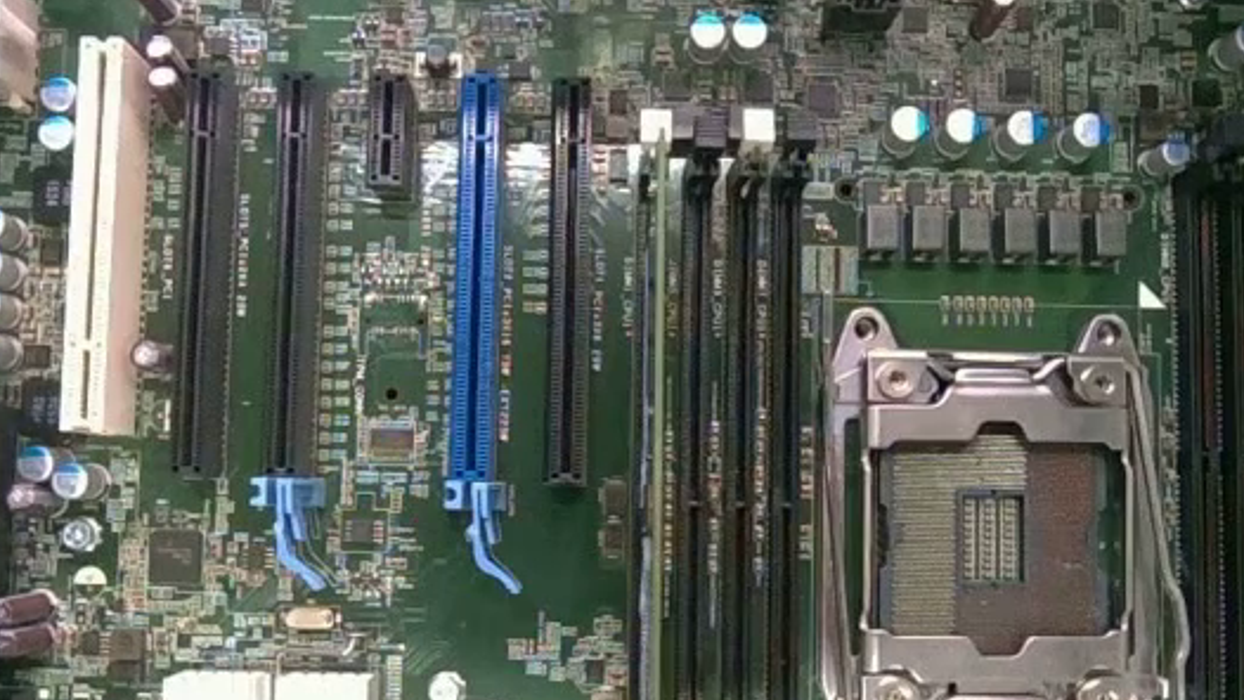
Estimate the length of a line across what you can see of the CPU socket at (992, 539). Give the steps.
True size ≈ 7.7 cm
Endpoints: (821, 538), (1164, 542)
Size in pixels = √((1164 - 821)² + (542 - 538)²) = 343 px
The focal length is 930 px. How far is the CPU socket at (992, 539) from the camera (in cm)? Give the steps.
Distance = focal length · true size / size in pixels = 930 · 7.7 / 343 = 20.9 cm
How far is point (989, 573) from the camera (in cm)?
20.7
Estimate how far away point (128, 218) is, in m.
0.205
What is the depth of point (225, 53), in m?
0.212
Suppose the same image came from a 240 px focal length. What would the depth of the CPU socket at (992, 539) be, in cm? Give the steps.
Distance = focal length · true size / size in pixels = 240 · 7.7 / 343 = 5.4 cm
